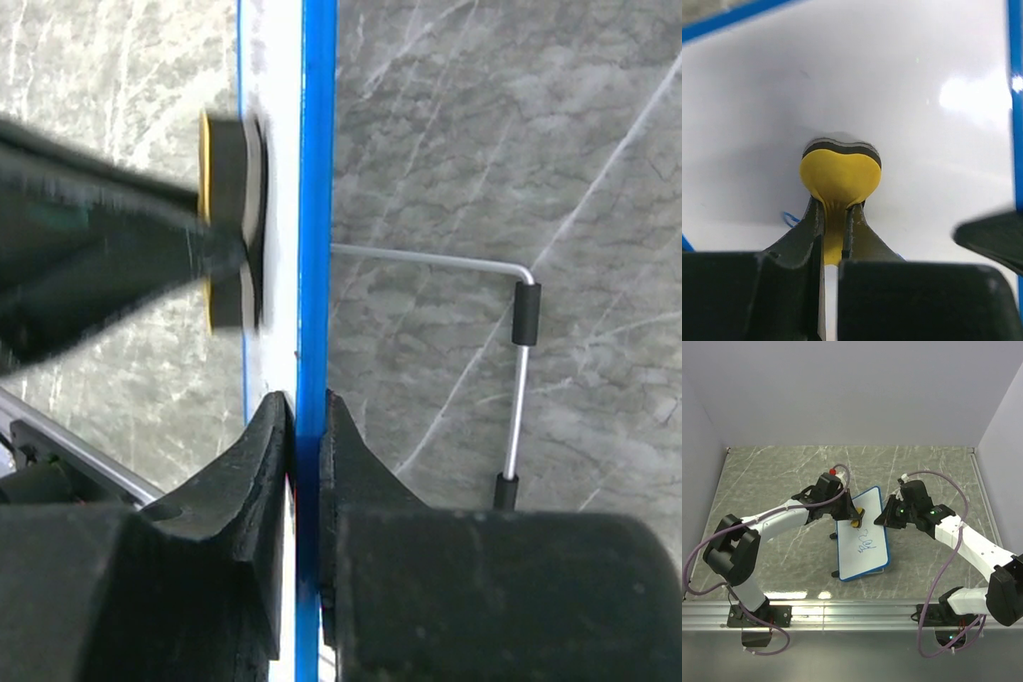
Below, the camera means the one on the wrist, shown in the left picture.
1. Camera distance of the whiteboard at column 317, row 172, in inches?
3.9 in.
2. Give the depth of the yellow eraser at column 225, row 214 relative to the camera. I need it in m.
0.175 m.
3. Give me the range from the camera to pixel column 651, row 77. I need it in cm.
19.8 cm.
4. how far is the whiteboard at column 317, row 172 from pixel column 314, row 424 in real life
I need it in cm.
4.9 cm.
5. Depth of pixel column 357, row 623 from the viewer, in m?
0.030 m.
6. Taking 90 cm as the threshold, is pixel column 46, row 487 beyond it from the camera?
No.
